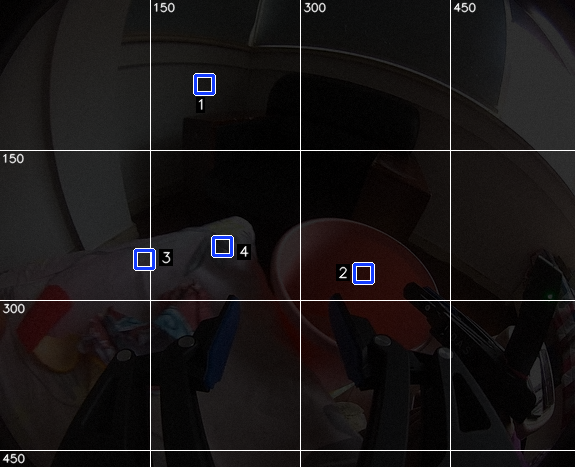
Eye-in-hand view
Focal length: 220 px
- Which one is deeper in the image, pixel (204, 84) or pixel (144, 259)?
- pixel (204, 84)
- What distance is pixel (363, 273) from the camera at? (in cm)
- about 34.6 cm
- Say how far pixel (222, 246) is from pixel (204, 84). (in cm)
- about 126.6 cm
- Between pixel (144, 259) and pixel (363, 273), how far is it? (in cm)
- about 32.5 cm
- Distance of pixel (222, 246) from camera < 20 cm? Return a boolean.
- false
